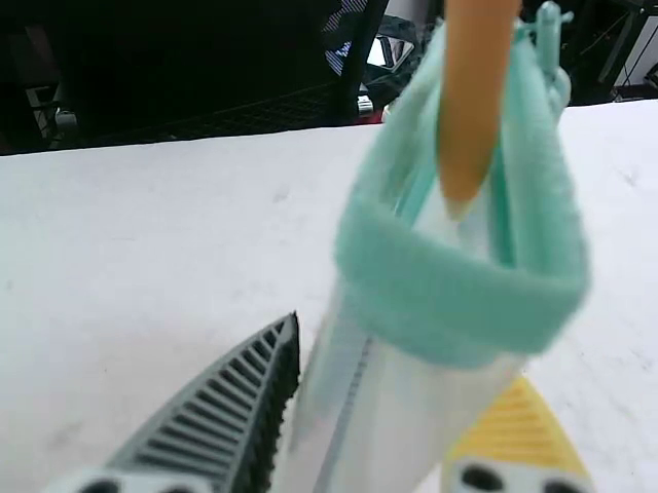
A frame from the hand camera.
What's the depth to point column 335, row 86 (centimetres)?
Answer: ~72.3 centimetres
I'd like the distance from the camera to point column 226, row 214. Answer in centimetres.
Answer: ~34.7 centimetres
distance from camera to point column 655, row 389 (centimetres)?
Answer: ~28.2 centimetres
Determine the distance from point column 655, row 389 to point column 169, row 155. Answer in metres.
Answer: ~0.378 metres
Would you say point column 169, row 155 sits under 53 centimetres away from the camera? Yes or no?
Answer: Yes
